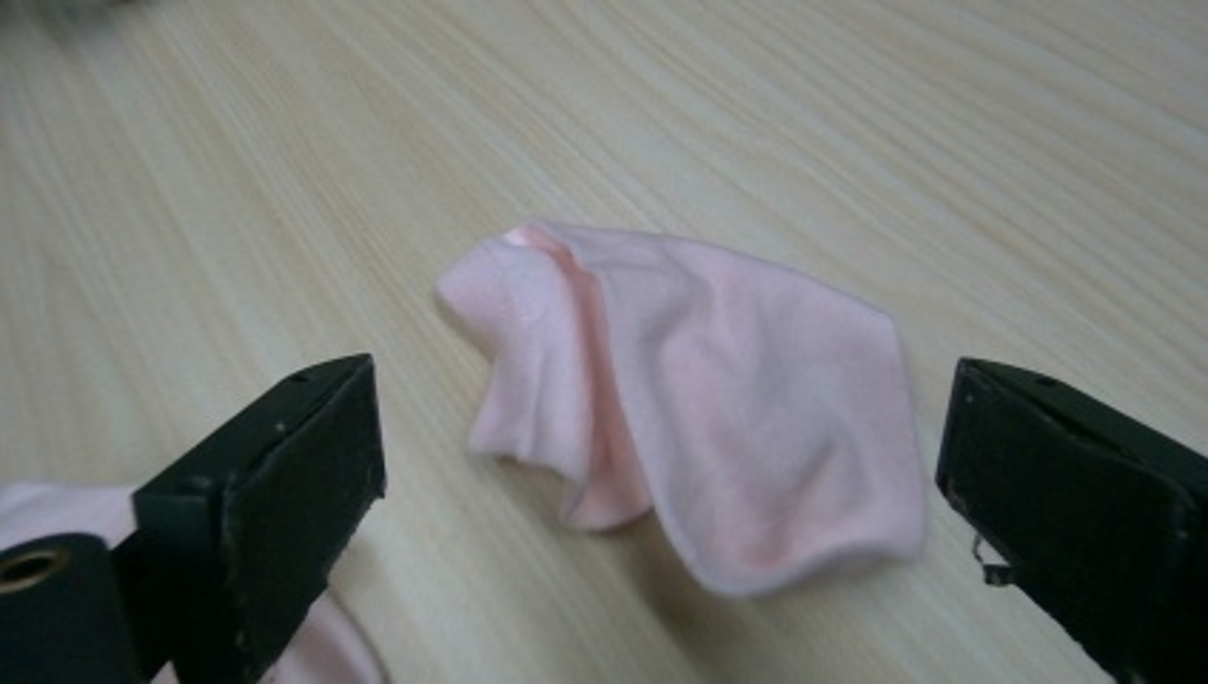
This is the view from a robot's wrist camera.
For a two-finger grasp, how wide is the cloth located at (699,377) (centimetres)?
7.3 cm
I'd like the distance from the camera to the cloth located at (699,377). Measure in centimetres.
14.2 cm
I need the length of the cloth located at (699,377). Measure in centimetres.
13.7 cm
